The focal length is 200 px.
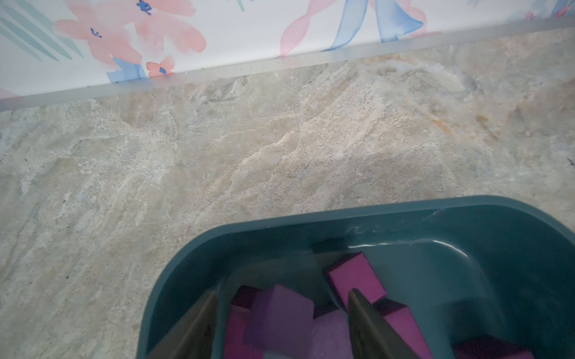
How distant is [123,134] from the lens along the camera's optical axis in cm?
22.6

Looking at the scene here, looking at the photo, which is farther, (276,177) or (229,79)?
(229,79)

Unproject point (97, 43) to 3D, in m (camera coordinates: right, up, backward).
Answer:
(-0.212, 0.148, -0.229)

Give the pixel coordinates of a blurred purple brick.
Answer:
[280,314]

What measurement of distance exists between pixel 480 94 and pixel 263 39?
0.823ft

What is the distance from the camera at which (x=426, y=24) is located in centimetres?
26.0

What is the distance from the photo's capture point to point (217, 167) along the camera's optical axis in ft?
0.68

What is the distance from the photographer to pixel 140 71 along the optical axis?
26.5 cm

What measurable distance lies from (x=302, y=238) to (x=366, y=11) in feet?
0.85

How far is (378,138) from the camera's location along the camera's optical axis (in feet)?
0.67

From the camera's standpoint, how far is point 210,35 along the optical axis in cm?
23.8

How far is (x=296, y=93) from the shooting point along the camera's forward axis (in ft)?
0.76

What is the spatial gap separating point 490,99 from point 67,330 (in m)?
0.45

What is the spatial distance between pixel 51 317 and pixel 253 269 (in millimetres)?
176

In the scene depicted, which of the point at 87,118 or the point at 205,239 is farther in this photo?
the point at 87,118

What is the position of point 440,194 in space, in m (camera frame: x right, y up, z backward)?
(0.142, -0.011, -0.182)

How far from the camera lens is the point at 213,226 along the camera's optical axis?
0.19 m

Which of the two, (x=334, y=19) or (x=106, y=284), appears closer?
(x=106, y=284)
